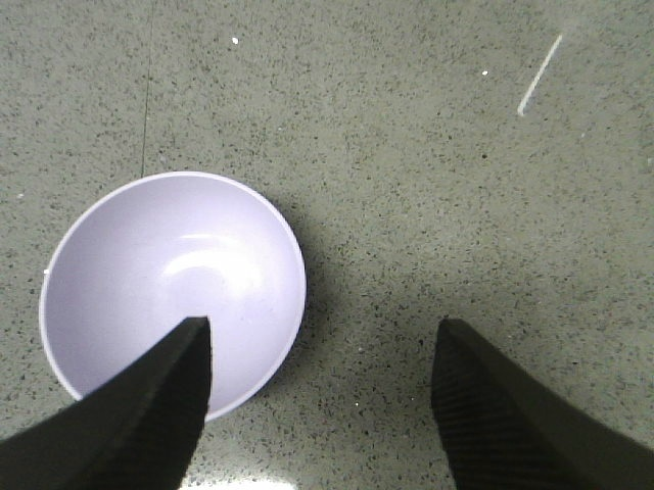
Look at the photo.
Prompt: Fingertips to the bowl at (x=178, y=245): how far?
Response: 8.1 in

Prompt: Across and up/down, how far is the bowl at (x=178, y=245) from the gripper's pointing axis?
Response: left: 3.4 in, down: 1.9 in

